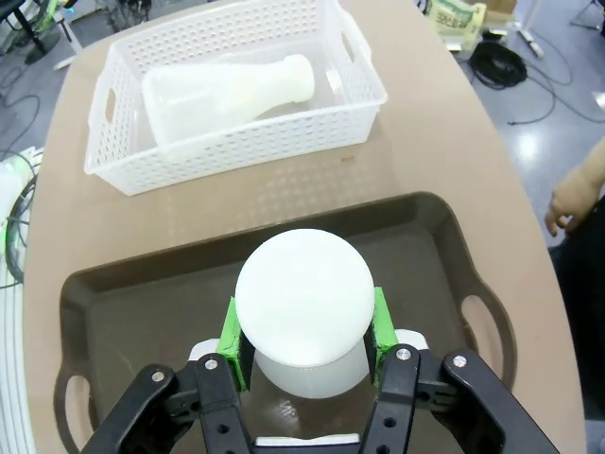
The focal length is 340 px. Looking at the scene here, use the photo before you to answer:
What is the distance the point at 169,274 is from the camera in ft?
1.006

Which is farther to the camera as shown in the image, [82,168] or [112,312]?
[82,168]

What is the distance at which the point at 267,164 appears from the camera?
349 millimetres

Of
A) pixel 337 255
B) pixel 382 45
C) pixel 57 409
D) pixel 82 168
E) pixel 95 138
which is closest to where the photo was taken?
pixel 337 255

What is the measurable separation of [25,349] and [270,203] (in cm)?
33.7

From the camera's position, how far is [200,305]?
298mm

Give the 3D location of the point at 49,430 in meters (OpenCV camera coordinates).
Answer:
(-0.280, 0.218, 0.258)

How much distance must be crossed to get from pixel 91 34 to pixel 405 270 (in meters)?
3.030

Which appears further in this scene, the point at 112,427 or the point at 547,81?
the point at 547,81

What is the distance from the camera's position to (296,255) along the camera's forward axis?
0.127 m

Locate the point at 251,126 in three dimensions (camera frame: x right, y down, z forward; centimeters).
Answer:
(-4.4, -9.1, 28.1)

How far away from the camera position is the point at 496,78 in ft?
4.495

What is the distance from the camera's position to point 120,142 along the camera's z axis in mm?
343

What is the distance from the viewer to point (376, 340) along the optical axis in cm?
11.5

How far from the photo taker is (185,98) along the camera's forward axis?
0.972ft

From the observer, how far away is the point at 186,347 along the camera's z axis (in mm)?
285

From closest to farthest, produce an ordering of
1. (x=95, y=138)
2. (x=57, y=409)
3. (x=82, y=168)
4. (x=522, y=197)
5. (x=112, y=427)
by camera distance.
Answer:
(x=112, y=427) → (x=57, y=409) → (x=95, y=138) → (x=522, y=197) → (x=82, y=168)

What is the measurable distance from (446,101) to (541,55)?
180.0cm

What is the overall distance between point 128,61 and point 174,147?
0.218m

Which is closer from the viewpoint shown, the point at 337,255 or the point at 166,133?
the point at 337,255

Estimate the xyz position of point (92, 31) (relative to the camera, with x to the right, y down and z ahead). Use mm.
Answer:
(-1738, -1663, 2099)

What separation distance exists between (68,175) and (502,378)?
52.5 centimetres

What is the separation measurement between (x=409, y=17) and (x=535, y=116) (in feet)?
4.278
